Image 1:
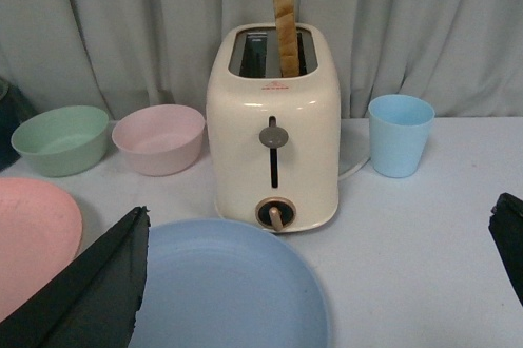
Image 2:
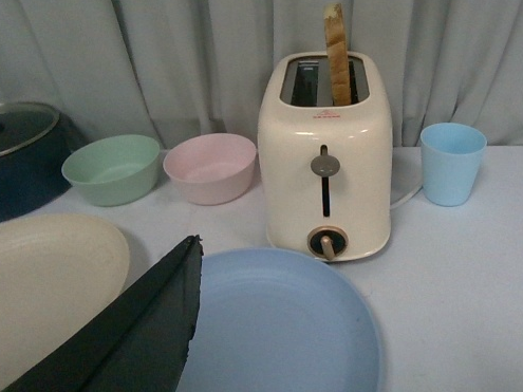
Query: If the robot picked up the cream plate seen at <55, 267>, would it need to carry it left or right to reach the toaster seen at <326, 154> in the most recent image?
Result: Right.
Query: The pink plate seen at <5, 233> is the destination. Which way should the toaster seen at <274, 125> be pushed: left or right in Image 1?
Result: Left.
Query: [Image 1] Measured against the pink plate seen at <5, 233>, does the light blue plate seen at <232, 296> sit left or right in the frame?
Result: Right.
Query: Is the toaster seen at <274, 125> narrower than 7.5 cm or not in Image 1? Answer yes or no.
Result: No.
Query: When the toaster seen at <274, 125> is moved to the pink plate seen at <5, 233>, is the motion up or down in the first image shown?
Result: Down.
